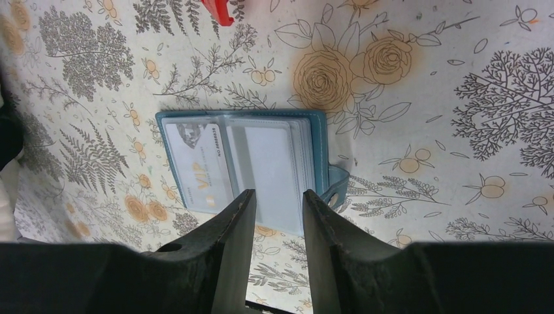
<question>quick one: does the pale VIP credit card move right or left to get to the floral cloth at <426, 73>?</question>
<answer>right</answer>
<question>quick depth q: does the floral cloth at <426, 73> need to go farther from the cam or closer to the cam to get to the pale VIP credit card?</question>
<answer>farther</answer>
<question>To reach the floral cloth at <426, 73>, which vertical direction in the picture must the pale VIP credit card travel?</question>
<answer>up</answer>
